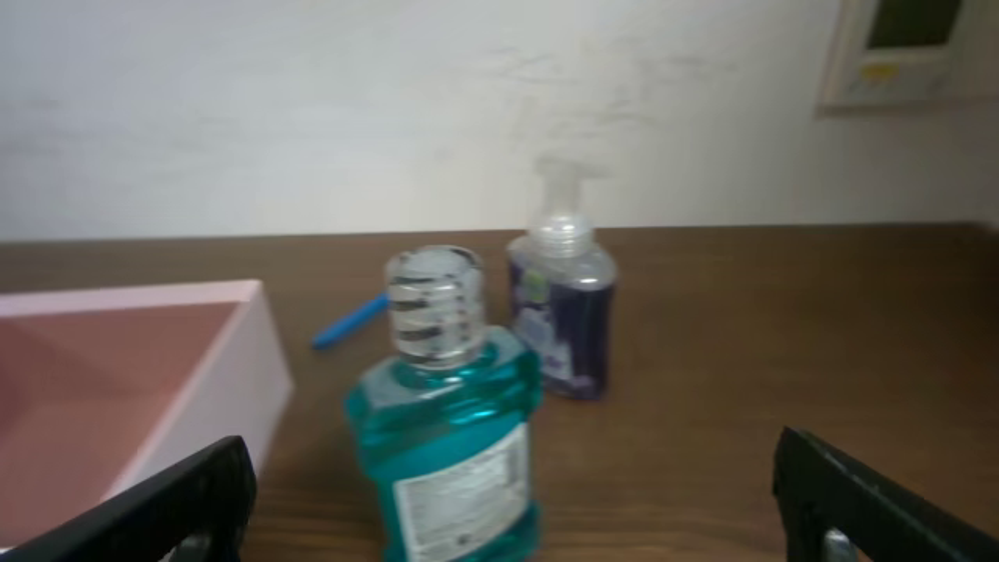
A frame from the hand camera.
Would shifting the gripper to the right, as the camera sees it, shrink its sideways misalignment with the purple pump bottle near (564, 270)? Yes
Reading the image from its top edge downward, does the purple pump bottle near (564, 270) come before the teal bottle near (442, 403)? Yes
If both were the same real size, which would look smaller in the photo: the purple pump bottle near (564, 270) or the teal bottle near (442, 403)? The purple pump bottle
